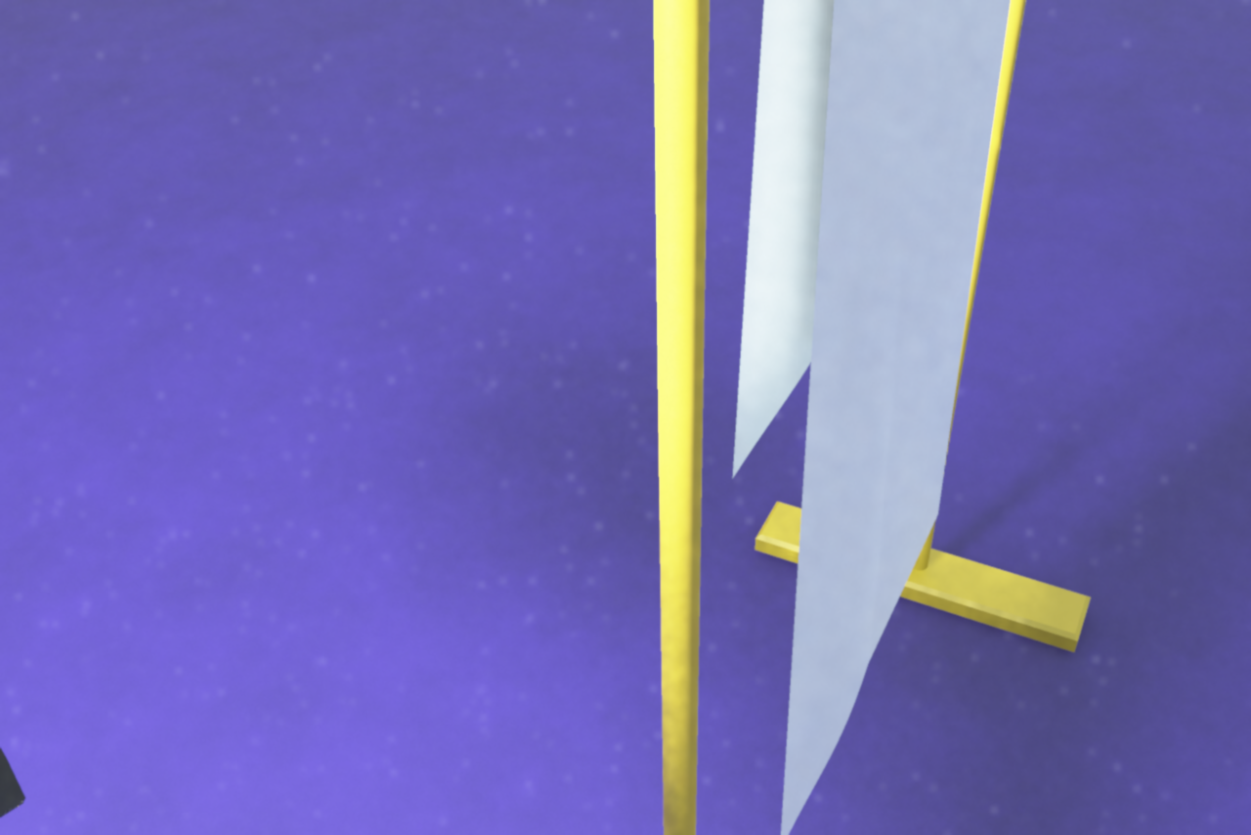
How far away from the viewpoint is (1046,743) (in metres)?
0.59

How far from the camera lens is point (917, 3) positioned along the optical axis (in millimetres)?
310

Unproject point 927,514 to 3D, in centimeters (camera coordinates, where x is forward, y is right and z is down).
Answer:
(52.8, 11.9, 3.9)

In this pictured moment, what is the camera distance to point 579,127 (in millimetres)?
1035

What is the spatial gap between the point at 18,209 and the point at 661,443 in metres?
0.84

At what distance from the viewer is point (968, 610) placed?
25.07 inches

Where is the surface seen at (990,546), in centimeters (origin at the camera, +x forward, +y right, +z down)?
(67.9, 18.6, 6.5)

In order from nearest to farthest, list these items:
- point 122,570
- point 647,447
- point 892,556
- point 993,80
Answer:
point 993,80, point 892,556, point 122,570, point 647,447

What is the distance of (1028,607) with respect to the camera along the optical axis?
631 mm

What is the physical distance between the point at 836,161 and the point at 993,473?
47.2cm

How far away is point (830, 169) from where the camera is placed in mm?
281

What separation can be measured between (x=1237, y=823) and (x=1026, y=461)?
22.9 cm

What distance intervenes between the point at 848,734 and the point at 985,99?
297mm

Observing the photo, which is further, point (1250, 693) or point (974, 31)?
point (1250, 693)

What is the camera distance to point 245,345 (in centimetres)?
82.7

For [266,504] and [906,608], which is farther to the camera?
[266,504]

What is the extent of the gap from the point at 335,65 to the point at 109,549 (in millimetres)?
573

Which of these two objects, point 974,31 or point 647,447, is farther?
point 647,447

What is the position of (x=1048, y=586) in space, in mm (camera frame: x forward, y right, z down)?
(641, 203, 81)

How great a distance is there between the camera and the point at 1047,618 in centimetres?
62.5

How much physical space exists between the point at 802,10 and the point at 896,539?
243 mm

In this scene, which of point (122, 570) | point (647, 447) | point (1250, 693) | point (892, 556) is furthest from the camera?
point (647, 447)

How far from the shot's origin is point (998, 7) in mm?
400
